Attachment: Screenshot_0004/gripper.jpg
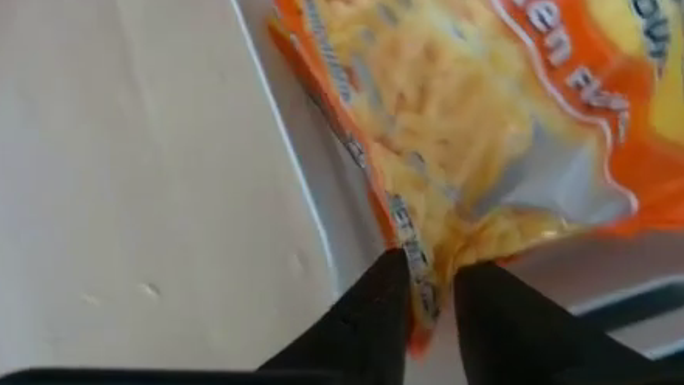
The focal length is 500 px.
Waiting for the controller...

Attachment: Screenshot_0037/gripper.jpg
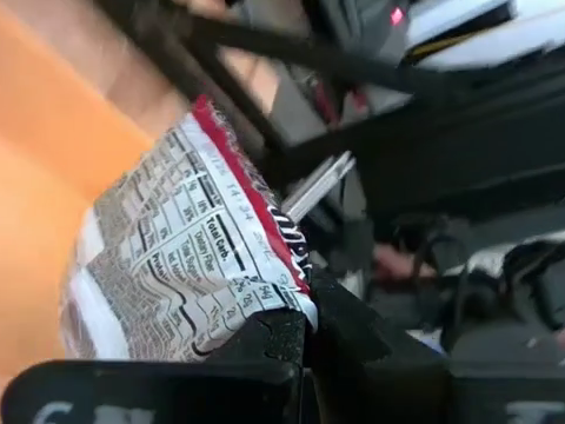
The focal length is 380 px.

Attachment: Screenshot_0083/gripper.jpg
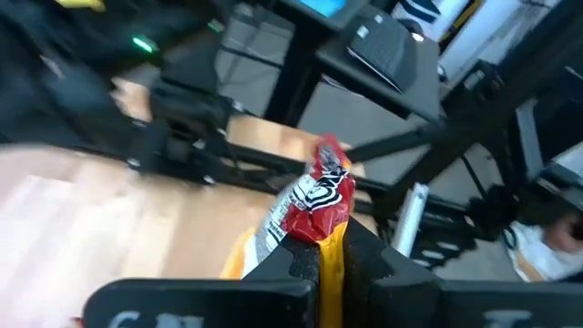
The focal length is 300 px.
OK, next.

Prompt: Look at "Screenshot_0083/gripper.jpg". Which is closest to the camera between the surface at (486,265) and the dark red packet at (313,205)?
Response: the dark red packet at (313,205)

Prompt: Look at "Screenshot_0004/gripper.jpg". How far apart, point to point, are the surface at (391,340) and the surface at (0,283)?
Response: approx. 252 mm

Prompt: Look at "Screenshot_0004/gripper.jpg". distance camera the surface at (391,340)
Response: approx. 71 mm

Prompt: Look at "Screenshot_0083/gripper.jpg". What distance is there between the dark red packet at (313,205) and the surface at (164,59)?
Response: approx. 210 mm

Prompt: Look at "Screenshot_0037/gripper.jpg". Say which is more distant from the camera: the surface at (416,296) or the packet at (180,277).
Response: the surface at (416,296)

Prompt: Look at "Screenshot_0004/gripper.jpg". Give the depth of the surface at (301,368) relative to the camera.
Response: approx. 59 mm

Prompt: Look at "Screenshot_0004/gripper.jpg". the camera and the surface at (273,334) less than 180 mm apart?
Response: no

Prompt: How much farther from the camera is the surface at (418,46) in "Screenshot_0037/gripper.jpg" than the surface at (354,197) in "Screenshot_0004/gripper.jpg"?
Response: 2425 mm

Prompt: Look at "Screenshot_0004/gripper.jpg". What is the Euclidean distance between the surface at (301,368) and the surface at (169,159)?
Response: approx. 196 mm

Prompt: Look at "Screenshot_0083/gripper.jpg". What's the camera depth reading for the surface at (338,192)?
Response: approx. 94 mm

